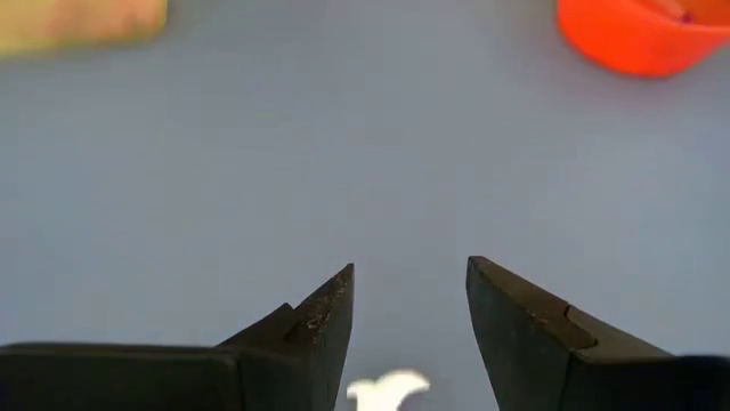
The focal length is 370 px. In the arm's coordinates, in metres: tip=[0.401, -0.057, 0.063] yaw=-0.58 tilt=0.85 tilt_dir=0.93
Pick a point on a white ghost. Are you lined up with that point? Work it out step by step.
White ghost: at (381, 394)
Where the gripper would land, going straight down: (381, 321)
Gap right in the image ≈ -0.001 m
Gap up in the image ≈ -0.030 m
Image right, in the arm's axes = (cos(yaw), sin(yaw)) = (cos(-0.58), sin(-0.58)) = (0.836, -0.548)
Image up, in the arm's axes = (-sin(yaw), cos(yaw)) = (0.548, 0.836)
Move = gap right × image right + gap up × image up = -0.001 × (0.836, -0.548) + (-0.030) × (0.548, 0.836) = (-0.017, -0.025) m
New position = tip + move = (0.401, -0.057) + (-0.017, -0.025) = (0.384, -0.082) m
Length of the move = √((-0.017)² + (-0.025)²) = 0.030 m
Lined up (within 0.02 m)? 0.030 ≥ 0.02, so no
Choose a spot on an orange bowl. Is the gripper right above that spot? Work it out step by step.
Orange bowl: at (645, 39)
Where the gripper would land, going straight down: (381, 321)
Gap right in the image ≈ 0.151 m
Gap up in the image ≈ 0.151 m
Image right, in the arm's axes = (cos(yaw), sin(yaw)) = (cos(-0.58), sin(-0.58)) = (0.836, -0.548)
Image up, in the arm's axes = (-sin(yaw), cos(yaw)) = (0.548, 0.836)
Move = gap right × image right + gap up × image up = 0.151 × (0.836, -0.548) + 0.151 × (0.548, 0.836) = (0.209, 0.043) m
New position = tip + move = (0.401, -0.057) + (0.209, 0.043) = (0.610, -0.014) m
Length of the move = √(0.209² + 0.043²) = 0.213 m
Lined up (within 0.02 m)? 0.213 ≥ 0.02, so no
